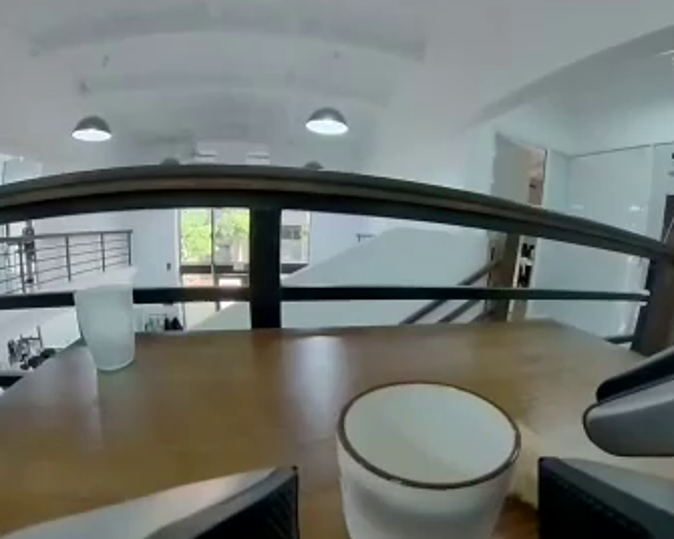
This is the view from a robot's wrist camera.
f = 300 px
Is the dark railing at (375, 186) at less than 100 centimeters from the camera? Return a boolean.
true
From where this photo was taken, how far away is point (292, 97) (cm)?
around 456 centimeters
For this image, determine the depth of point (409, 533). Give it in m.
around 0.08 meters
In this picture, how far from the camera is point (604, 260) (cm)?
around 288 centimeters
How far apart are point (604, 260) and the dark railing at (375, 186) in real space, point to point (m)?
around 3.93 meters
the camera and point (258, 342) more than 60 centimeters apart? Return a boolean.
false
